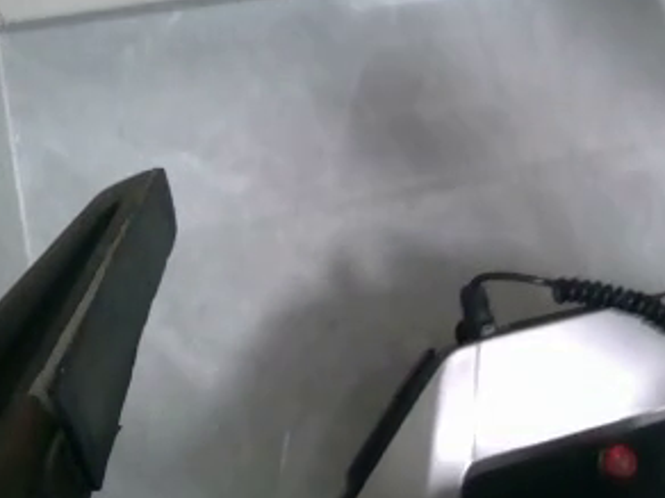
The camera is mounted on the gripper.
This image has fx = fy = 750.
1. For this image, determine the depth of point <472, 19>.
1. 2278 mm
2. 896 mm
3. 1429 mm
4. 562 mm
2
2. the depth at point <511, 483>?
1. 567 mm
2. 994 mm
1
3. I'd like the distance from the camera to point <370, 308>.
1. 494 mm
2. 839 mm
2
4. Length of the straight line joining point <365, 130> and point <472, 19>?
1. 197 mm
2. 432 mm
1
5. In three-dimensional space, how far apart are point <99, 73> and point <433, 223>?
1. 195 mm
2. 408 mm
2
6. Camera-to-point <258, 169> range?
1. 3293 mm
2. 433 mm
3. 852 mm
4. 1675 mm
3
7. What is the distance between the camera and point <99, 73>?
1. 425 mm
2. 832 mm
2
